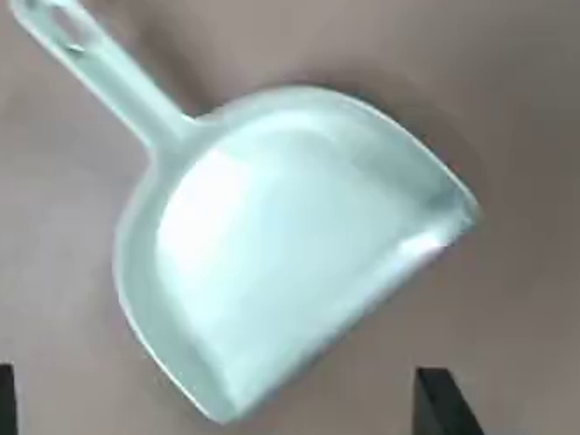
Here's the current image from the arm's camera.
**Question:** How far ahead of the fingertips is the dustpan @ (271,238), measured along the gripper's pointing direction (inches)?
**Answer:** 12.0 inches

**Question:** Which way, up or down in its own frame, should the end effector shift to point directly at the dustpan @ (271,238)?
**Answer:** down

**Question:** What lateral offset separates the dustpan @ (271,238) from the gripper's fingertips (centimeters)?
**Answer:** right by 1.5 centimeters

